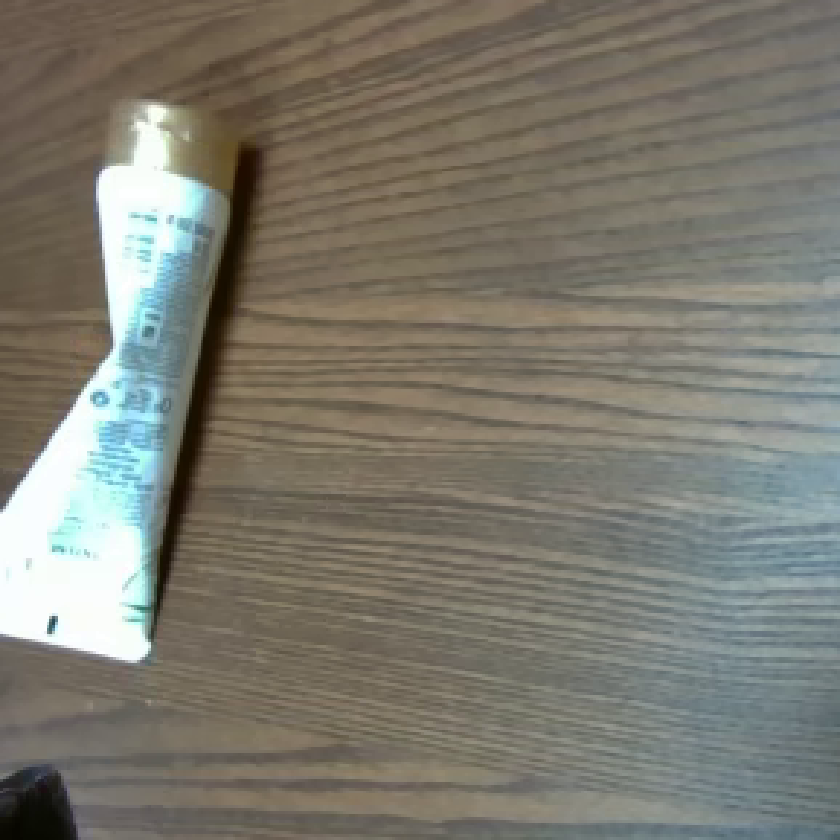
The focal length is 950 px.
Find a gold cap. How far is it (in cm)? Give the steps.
Pixel: (164, 135)
Edges: (111, 126), (238, 159)
Size in the image = √((238 − 111)² + (159 − 126)²) = 131 px
Physical size ≈ 4.6 cm
Distance = focal length × physical size ÷ size in the image = 950 × 4.6 ÷ 131 = 33.4 cm
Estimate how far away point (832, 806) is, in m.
0.275
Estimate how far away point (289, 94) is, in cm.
37.0
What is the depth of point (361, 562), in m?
0.344
